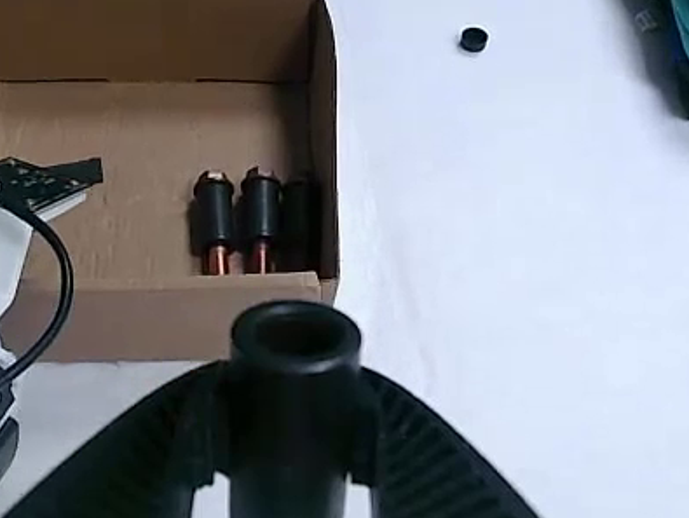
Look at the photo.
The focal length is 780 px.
### How much farther from the camera is the spot at pixel (x=396, y=93) than the spot at pixel (x=79, y=391)?
13.3 centimetres

### Depth of the spot at pixel (x=497, y=452) from the viewer?
34.9 centimetres

### By what amount is the spot at pixel (x=668, y=6) deeper than the spot at pixel (x=609, y=274)?
10.8 centimetres

